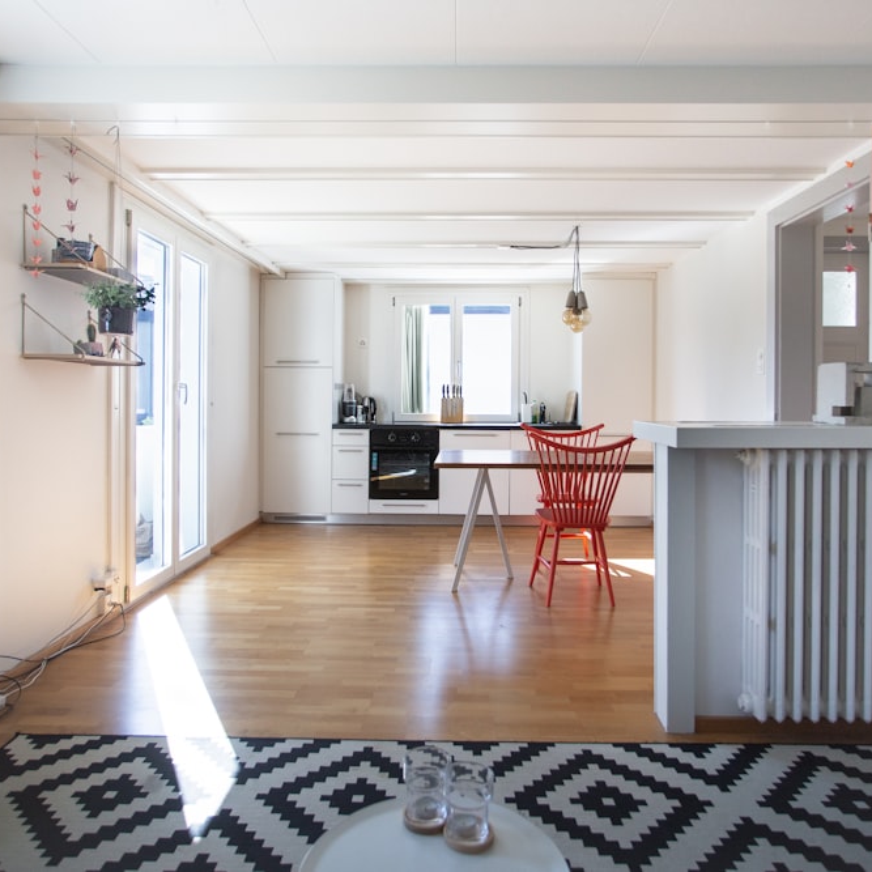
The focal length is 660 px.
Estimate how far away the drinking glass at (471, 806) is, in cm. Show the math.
Edges: (468, 761), (467, 853)
Physical size ≈ 16.9 cm
Size in the image = √((468 − 467)² + (853 − 761)²) = 92 px
Distance = focal length × physical size ÷ size in the image = 660 × 16.9 ÷ 92 = 121.2 cm
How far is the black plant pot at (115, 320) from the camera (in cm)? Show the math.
Edges: (97, 320), (136, 320)
Physical size ≈ 16.9 cm
Size in the image = 136 − 97 = 39 px
Distance = focal length × physical size ÷ size in the image = 660 × 16.9 ÷ 39 = 286.0 cm
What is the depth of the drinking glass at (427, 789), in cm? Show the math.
Edges: (428, 745), (422, 833)
Physical size ≈ 17.1 cm
Size in the image = √((428 − 422)² + (833 − 745)²) = 88 px
Distance = focal length × physical size ÷ size in the image = 660 × 17.1 ÷ 88 = 128.3 cm
